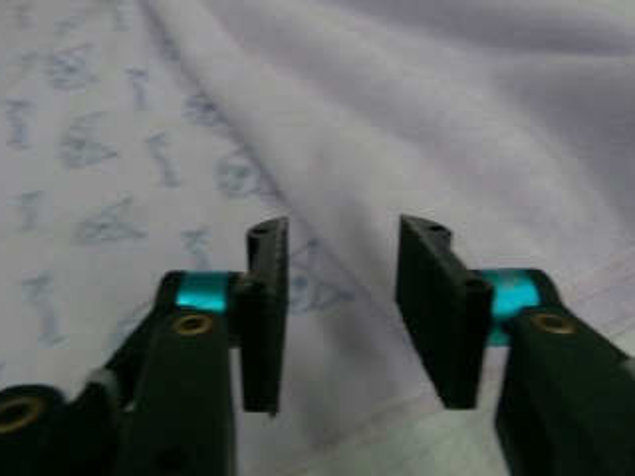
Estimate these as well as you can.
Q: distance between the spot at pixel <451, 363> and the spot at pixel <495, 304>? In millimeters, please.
13 mm
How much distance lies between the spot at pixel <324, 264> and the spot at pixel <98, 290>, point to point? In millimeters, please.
82 mm
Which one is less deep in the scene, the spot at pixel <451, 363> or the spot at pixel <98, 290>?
The spot at pixel <451, 363>
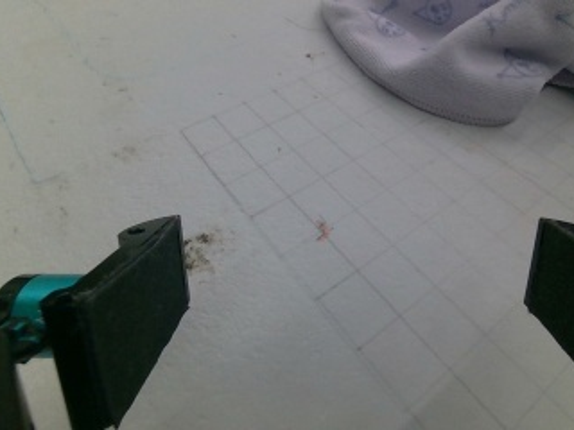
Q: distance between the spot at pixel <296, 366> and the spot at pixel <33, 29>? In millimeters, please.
291 mm
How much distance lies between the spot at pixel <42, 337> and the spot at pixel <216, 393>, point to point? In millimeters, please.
69 mm
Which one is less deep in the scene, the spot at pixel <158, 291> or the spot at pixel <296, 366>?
The spot at pixel <158, 291>
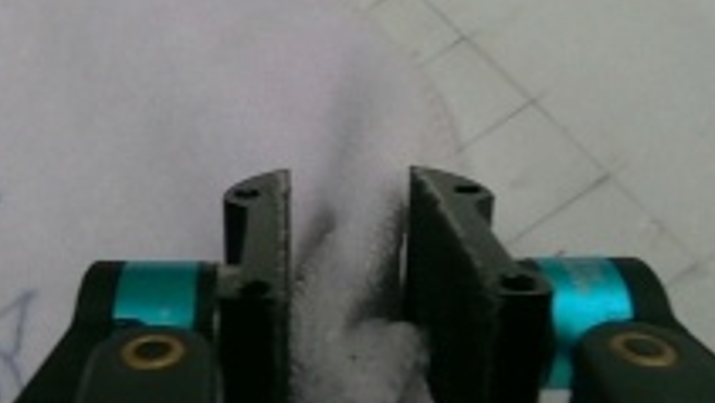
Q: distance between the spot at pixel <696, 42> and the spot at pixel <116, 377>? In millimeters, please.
114 mm
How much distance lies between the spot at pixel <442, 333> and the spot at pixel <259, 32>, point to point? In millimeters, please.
81 mm
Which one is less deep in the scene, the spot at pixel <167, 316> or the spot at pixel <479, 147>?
The spot at pixel <167, 316>
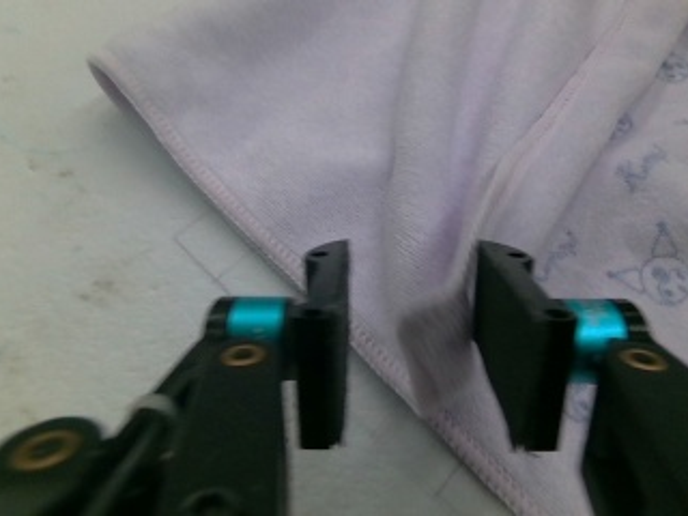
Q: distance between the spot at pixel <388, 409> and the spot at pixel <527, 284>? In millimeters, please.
65 mm
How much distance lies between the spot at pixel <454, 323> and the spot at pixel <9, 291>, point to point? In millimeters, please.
142 mm
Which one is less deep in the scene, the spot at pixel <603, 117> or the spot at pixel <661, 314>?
The spot at pixel <661, 314>
